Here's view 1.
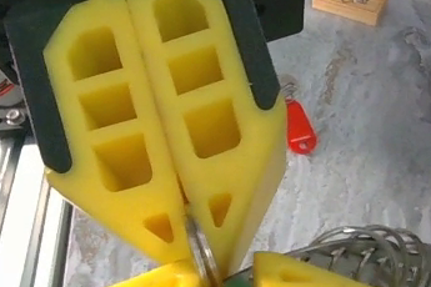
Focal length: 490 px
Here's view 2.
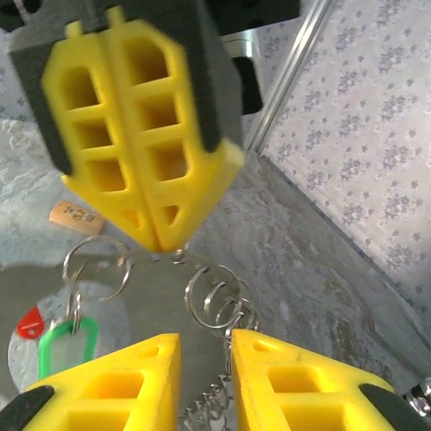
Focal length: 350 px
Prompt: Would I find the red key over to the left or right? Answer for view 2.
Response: left

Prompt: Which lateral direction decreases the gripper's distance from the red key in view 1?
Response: right

